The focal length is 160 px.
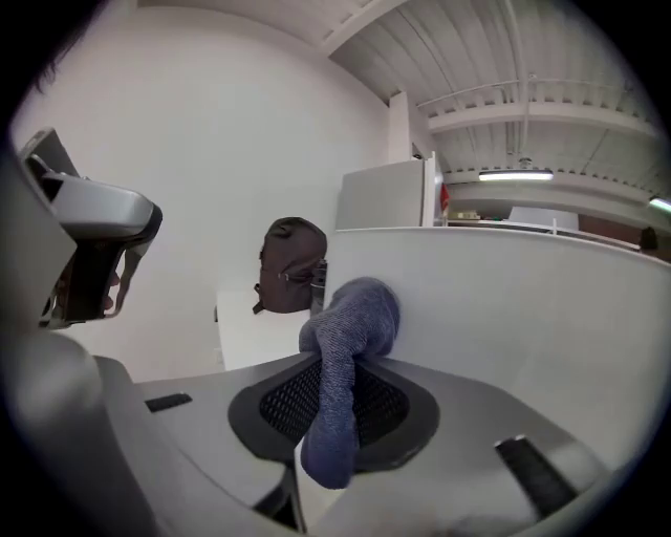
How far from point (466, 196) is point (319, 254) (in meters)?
3.697

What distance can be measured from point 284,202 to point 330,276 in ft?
2.571

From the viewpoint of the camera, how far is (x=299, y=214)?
87.5cm

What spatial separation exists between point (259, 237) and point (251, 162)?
395 millimetres

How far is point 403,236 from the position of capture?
11.5cm

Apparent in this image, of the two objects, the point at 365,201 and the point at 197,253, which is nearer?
the point at 197,253

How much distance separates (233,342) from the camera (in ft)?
1.110

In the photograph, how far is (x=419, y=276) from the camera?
105mm

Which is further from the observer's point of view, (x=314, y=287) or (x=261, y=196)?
(x=261, y=196)

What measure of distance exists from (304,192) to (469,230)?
94.2cm

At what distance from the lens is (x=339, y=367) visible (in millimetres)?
85

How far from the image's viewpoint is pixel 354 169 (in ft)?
3.576

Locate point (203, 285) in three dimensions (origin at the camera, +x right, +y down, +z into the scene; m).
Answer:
(-0.621, 0.077, 0.605)

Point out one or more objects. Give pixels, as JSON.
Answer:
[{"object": "blue cloth", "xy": [351, 315]}]

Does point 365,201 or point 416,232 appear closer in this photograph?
point 416,232

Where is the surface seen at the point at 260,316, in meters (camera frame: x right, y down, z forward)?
(-0.265, 0.161, 0.501)

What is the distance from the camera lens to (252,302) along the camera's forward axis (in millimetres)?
600

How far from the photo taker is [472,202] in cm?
265.3
